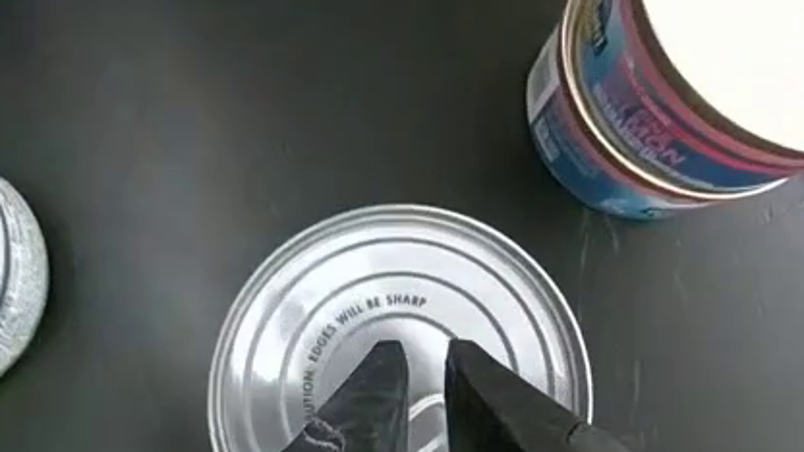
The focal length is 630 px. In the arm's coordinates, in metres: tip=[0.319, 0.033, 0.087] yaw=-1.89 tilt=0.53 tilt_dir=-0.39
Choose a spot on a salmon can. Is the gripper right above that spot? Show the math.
Salmon can: at (781, 58)
Going straight down, the gripper lands at: (400, 372)
Gap right in the image ~ 0.085 m
Gap up in the image ~ 0.073 m
Image right, in the arm's axes = (cos(yaw), sin(yaw)) = (cos(-1.89), sin(-1.89)) = (-0.314, -0.949)
Image up, in the arm's axes = (-sin(yaw), cos(yaw)) = (0.949, -0.314)
Move = gap right * image right + gap up * image up = 0.085 * (-0.314, -0.949) + 0.073 * (0.949, -0.314) = (0.043, -0.104) m
Goal = tip + move = (0.319, 0.033) + (0.043, -0.104) = (0.362, -0.071) m
Length of the move = sqrt(0.043**2 + (-0.104)**2) = 0.113 m
Lined up (within 0.02 m)? 0.113 >= 0.02, so no
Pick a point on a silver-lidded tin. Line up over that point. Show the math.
Silver-lidded tin: at (404, 273)
Going straight down, the gripper lands at: (400, 372)
Gap right in the image ~ -0.003 m
Gap up in the image ~ 0.023 m
Image right, in the arm's axes = (cos(yaw), sin(yaw)) = (cos(-1.89), sin(-1.89)) = (-0.314, -0.949)
Image up, in the arm's axes = (-sin(yaw), cos(yaw)) = (0.949, -0.314)
Move = gap right * image right + gap up * image up = -0.003 * (-0.314, -0.949) + 0.023 * (0.949, -0.314) = (0.023, -0.004) m
Goal = tip + move = (0.319, 0.033) + (0.023, -0.004) = (0.342, 0.029) m
Length of the move = sqrt(0.023**2 + (-0.004)**2) = 0.023 m
Lined up before moving (within 0.02 m)? 0.023 >= 0.02, so no
